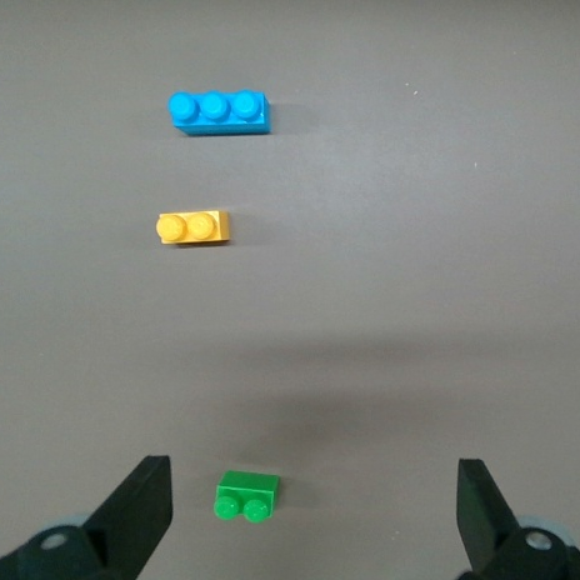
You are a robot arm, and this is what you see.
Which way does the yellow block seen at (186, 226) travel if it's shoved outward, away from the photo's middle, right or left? left
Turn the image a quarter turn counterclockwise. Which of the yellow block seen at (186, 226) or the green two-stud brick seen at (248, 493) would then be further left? the yellow block
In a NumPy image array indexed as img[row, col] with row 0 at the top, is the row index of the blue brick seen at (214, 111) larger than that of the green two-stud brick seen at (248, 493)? no
